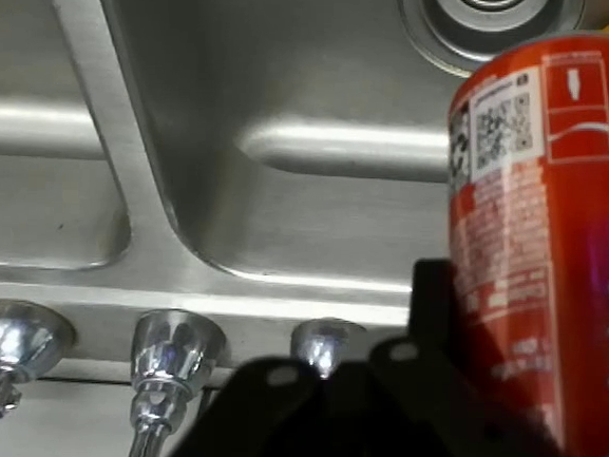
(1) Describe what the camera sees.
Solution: The camera looks down at a stainless steel double sink with chrome fixtures along its edge. At the right, a black gripper is next to a red can with white printing and a square code on its label. A round metal drain is visible near the top.
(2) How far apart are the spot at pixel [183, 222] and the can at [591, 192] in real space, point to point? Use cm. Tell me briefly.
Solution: 36.2 centimetres
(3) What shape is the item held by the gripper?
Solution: A cylinder
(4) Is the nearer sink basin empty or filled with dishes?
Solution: Empty of dishes
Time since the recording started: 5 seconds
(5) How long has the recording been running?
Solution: The recording has been running for 5 seconds.
